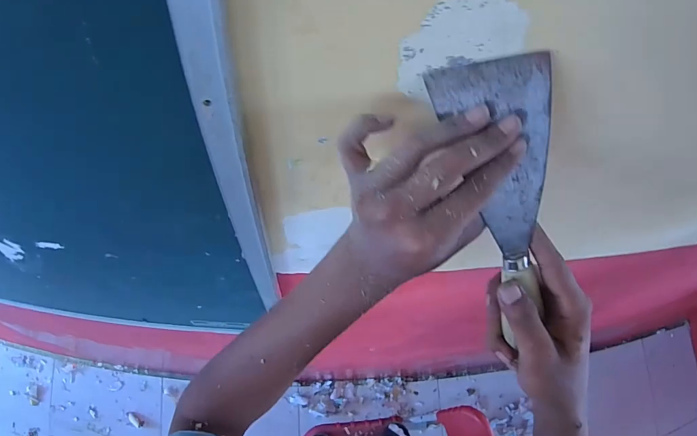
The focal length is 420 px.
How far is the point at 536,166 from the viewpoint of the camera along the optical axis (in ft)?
0.74

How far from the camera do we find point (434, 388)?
168.3cm

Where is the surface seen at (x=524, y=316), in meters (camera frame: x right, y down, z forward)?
(0.106, 0.062, 0.237)

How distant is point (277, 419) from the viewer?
1556 mm

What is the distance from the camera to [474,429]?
100.7cm

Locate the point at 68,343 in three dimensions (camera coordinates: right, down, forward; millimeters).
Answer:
(-1200, 580, 1467)

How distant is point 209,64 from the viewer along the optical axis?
7.28 inches

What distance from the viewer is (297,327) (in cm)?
30.4

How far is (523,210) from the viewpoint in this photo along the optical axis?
23.8cm

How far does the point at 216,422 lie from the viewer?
1.061 ft

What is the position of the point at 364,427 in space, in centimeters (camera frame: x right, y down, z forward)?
(4.7, 69.1, 126.0)

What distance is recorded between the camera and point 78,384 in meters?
1.50
